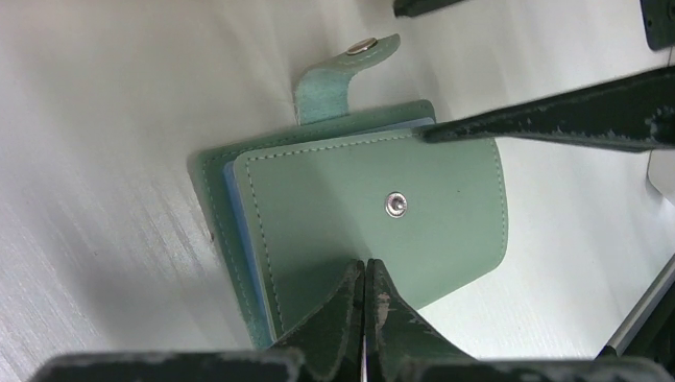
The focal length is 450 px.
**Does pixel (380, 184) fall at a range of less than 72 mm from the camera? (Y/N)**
N

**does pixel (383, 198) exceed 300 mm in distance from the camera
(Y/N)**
N

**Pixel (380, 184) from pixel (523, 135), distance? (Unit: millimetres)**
49 mm

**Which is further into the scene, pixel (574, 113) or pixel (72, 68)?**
pixel (72, 68)

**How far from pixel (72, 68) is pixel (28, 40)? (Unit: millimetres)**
11 mm

